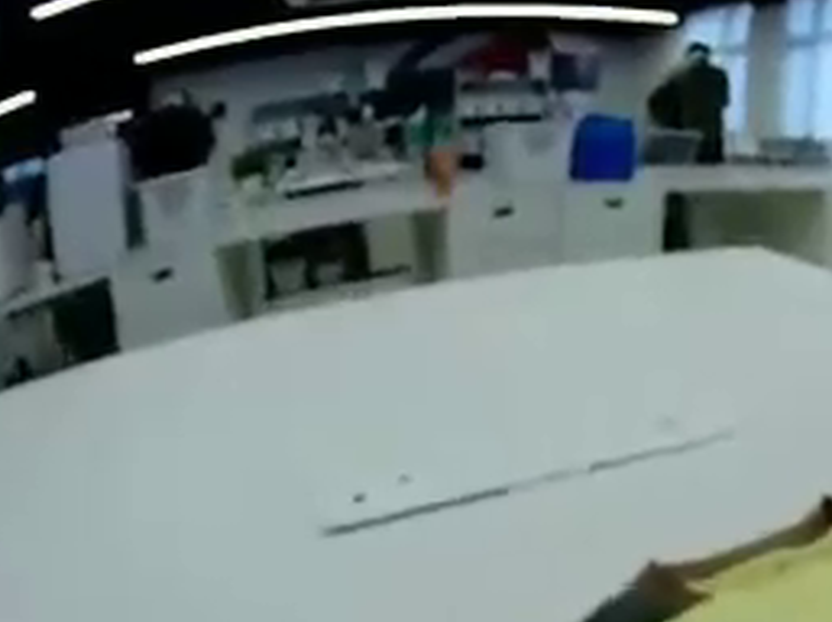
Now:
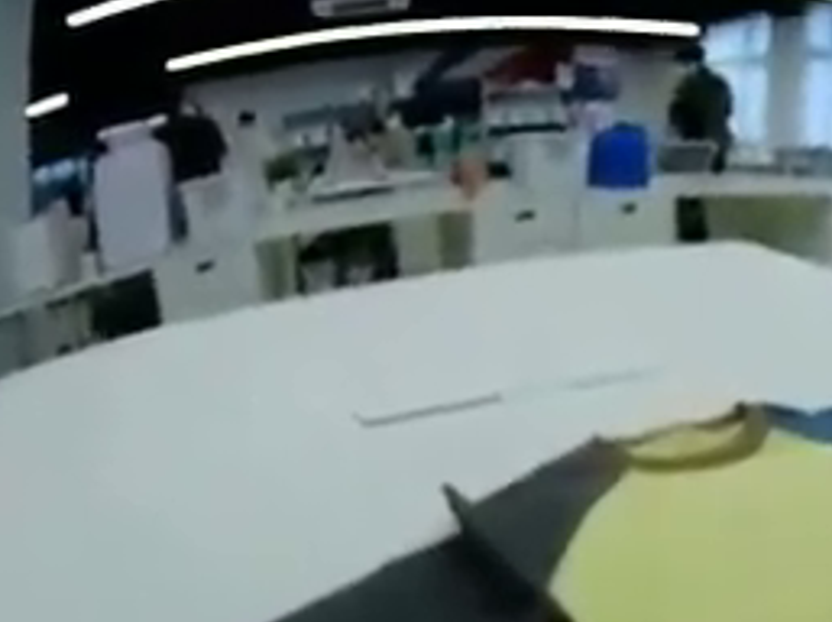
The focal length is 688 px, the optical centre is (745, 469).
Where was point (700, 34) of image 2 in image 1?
[679, 22]
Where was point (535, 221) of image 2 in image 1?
[514, 218]
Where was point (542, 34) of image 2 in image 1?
[517, 22]
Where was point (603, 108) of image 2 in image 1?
[581, 98]
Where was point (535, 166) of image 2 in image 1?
[513, 159]
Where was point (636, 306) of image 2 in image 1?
[656, 336]
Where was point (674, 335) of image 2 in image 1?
[714, 380]
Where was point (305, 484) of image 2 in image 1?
out of view
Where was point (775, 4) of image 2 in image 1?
out of view
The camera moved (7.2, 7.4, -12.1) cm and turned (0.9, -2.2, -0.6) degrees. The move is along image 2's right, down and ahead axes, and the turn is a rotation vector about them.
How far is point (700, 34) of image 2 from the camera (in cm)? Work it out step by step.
In image 1: (679, 22)
Lens distortion: too large to triangulate
Estimated depth ≈ 515.0 cm
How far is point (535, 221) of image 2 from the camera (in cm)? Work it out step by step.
In image 1: (514, 218)
Lens distortion: too large to triangulate
Estimated depth ≈ 228.9 cm
